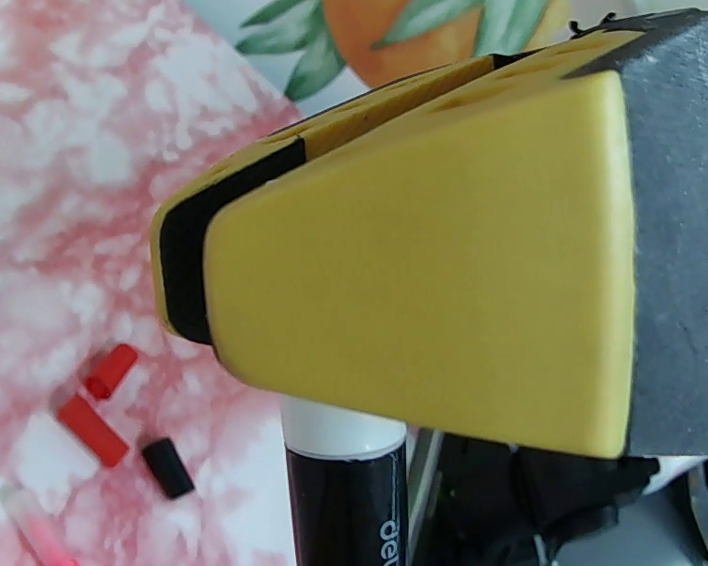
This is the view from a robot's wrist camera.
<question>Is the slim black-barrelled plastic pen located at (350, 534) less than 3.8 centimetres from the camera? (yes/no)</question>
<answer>No</answer>
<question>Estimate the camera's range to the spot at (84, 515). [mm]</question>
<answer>That's 262 millimetres.</answer>
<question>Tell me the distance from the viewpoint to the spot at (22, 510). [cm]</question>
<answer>It's 23 centimetres away.</answer>
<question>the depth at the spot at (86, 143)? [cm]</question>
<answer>The spot at (86, 143) sits about 38 centimetres away.</answer>
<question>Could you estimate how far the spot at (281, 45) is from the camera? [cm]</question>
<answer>About 61 centimetres from the camera.</answer>
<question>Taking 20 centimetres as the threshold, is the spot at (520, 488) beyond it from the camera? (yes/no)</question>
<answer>Yes</answer>
